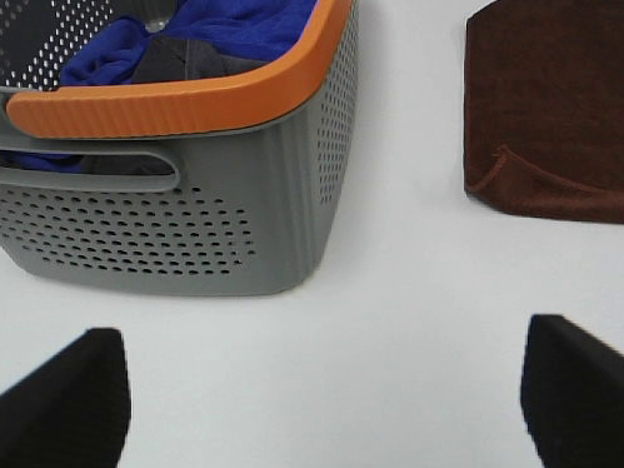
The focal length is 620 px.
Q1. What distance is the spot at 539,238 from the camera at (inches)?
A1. 17.3 inches

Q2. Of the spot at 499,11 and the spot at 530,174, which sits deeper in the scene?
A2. The spot at 499,11

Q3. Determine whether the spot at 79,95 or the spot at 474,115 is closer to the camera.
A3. The spot at 79,95

